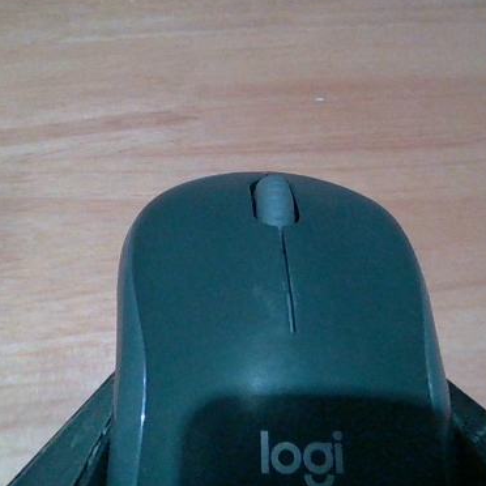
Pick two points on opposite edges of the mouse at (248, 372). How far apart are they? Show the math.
Real span ≈ 5.1 cm
Opposite edges: (115, 372), (443, 372)
Span in pixels = 443 - 115 = 328 px
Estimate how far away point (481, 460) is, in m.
0.075
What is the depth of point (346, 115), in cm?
20.8
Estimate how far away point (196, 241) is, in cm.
9.1
